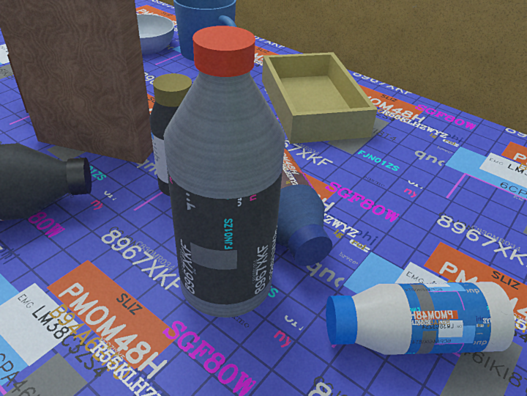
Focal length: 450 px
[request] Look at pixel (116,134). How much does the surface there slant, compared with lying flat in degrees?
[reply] 90
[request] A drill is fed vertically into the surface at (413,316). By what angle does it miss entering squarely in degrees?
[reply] 31
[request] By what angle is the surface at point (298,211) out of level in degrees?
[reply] 31
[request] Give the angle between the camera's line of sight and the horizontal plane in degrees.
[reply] 41
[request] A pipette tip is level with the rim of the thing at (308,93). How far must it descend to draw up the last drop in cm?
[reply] 2.8
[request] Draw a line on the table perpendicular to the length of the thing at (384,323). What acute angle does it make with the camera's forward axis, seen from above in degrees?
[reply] 3
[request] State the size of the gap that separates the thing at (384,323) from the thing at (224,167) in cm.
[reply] 4.2
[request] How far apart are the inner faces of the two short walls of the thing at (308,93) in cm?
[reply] 13.0
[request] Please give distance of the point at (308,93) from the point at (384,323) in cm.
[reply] 34.2
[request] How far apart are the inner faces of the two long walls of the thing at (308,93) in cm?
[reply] 8.0
